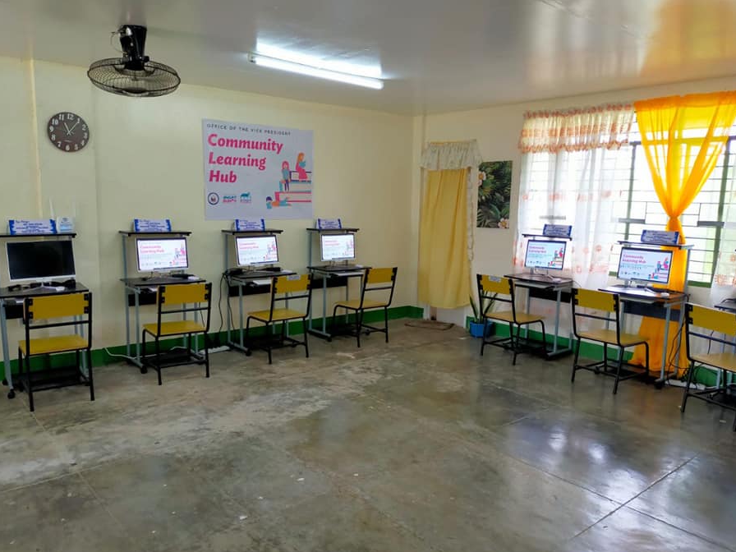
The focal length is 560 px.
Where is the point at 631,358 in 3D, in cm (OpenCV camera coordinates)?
(263, 83, 564)

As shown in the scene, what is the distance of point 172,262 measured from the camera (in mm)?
5373

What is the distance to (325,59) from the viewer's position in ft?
15.1

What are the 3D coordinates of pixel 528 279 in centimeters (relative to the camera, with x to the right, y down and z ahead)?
(168, 4, 589)

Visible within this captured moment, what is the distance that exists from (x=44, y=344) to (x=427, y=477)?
10.2 ft

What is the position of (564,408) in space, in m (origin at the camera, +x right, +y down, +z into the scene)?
(1.55, 1.05, 4.45)

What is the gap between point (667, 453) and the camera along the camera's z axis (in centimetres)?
367

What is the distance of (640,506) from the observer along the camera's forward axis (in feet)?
9.84

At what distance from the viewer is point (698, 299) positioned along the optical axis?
511 cm

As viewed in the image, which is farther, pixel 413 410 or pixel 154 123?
pixel 154 123

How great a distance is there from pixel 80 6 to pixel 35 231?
6.91ft

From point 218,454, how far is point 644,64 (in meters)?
4.31

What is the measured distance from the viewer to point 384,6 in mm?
3325

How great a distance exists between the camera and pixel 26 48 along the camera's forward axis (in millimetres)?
4348

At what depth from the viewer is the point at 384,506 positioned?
9.64 feet

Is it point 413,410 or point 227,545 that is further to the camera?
point 413,410

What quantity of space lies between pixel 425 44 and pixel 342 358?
3087mm

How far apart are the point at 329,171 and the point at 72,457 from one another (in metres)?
4.30

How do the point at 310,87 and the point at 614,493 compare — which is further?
the point at 310,87

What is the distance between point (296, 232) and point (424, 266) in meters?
1.93

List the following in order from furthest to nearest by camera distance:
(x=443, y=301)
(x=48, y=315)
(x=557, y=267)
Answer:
1. (x=443, y=301)
2. (x=557, y=267)
3. (x=48, y=315)

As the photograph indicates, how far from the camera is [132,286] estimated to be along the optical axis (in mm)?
4991

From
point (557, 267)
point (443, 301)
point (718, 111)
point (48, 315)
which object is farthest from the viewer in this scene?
point (443, 301)
